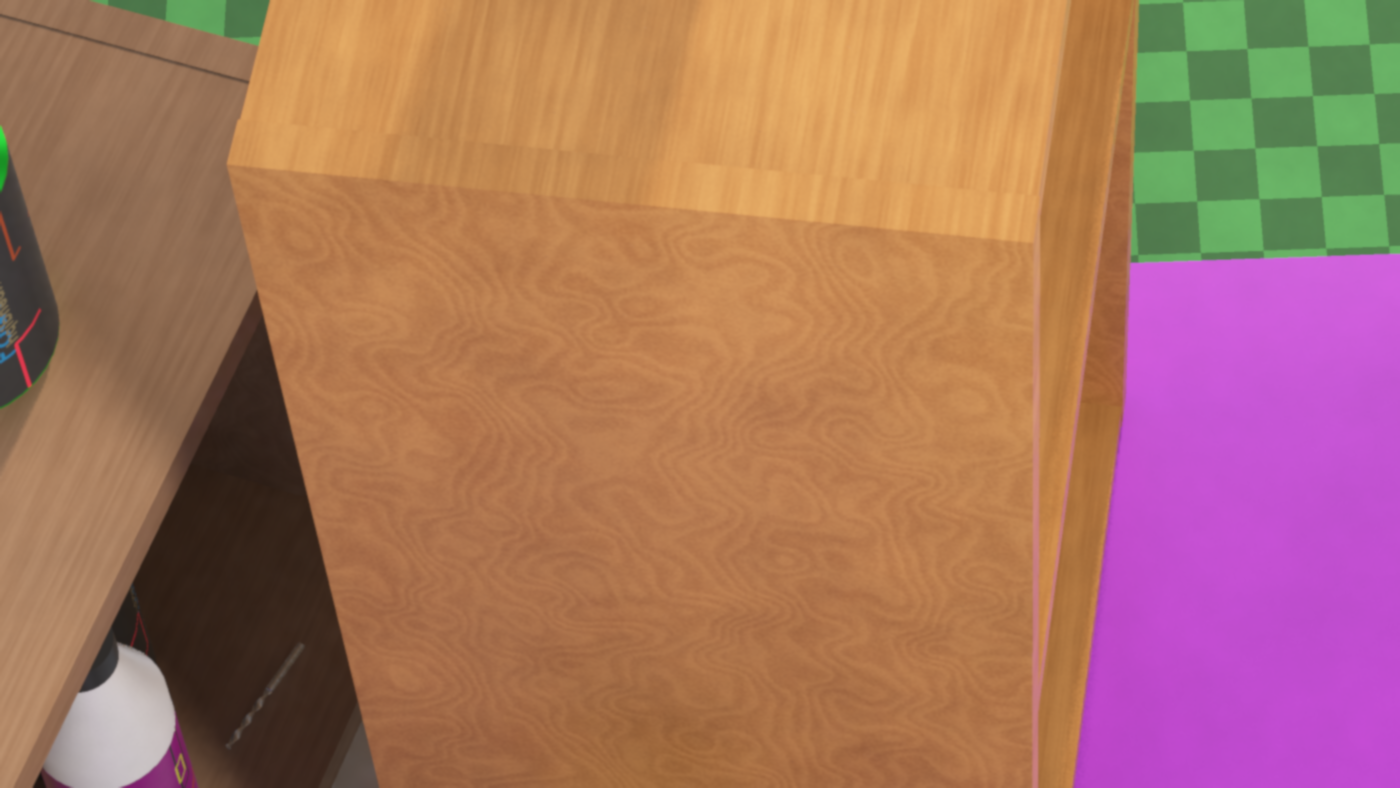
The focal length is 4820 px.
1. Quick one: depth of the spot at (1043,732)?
1.93 m.
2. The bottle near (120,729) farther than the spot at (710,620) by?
0.25 m.
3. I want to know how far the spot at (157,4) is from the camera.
3.36 m.
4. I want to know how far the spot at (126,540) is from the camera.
1.65 m.
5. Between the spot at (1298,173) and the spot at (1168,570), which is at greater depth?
The spot at (1298,173).
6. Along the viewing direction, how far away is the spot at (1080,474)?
1.99 m.
